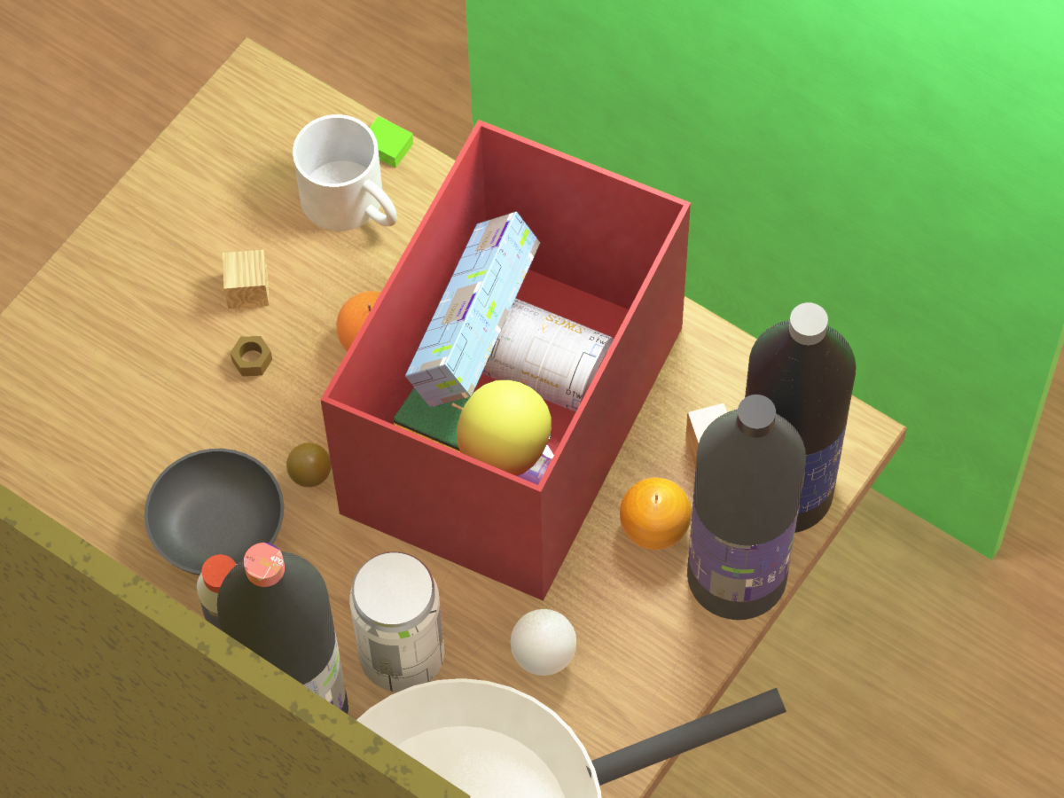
<question>Find the depth of the surface at (724, 748). I need it in cm.</question>
<answer>The camera is 349 cm from the surface at (724, 748).</answer>
<question>Depth estimate for the nut at (250, 346), please. I need it in cm.</question>
<answer>Maybe 268 cm.</answer>
<question>What's the straight distance from the nut at (250, 346) over to the ball at (309, 465) in cm?</question>
<answer>Best guess: 15 cm.</answer>
<question>what is distance of the can at (547, 354) to the camera
I need it in cm.</question>
<answer>Somewhere near 259 cm.</answer>
<question>Check whether the surface at (35, 222) lies at a greater depth than the ball at (309, 465).</question>
<answer>Yes.</answer>
<question>Depth to the jar at (397, 621), please. I need it in cm.</question>
<answer>Looks like 240 cm.</answer>
<question>How far into the scene is the surface at (713, 522), counting from the camera in cm?</question>
<answer>It's roughly 240 cm from the lens.</answer>
<question>How far does the camera sit from the surface at (822, 419) in cm?</question>
<answer>240 cm, roughly.</answer>
